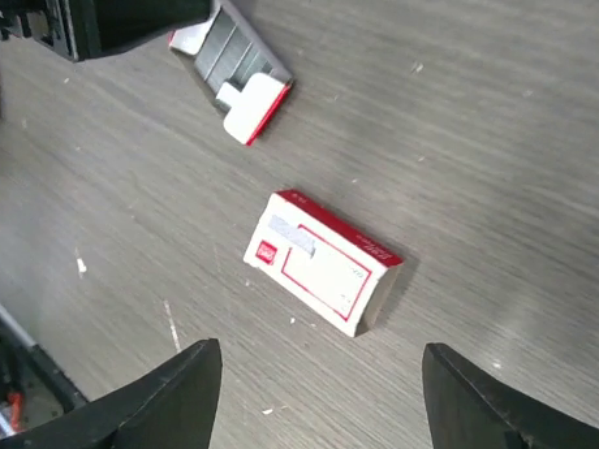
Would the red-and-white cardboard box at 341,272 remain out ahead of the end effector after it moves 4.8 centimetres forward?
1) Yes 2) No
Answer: 1
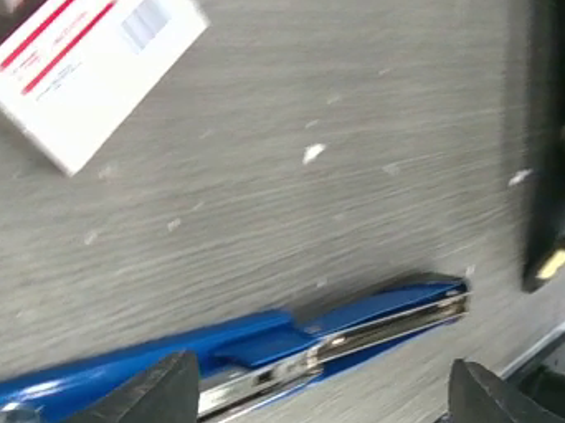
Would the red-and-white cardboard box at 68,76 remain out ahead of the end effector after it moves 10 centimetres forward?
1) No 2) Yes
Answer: 1
